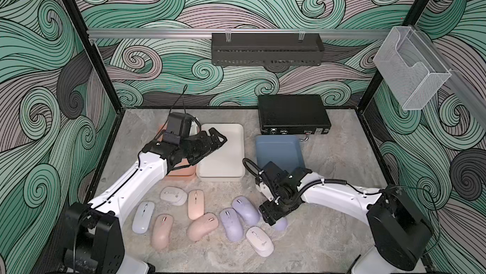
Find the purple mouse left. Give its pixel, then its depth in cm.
(234, 230), 84.5 cm
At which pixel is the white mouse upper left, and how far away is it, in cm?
(177, 196), 91.5 cm
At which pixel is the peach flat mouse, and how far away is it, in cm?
(196, 197), 91.9 cm
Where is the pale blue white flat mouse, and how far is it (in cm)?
(140, 223), 87.0 cm
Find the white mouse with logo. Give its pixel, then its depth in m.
(258, 239), 0.820 m
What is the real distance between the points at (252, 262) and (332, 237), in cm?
28.1
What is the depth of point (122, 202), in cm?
46.7
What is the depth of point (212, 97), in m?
1.24
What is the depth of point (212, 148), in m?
0.74
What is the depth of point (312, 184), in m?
0.59
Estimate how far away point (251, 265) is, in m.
0.80
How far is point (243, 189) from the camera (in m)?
0.97
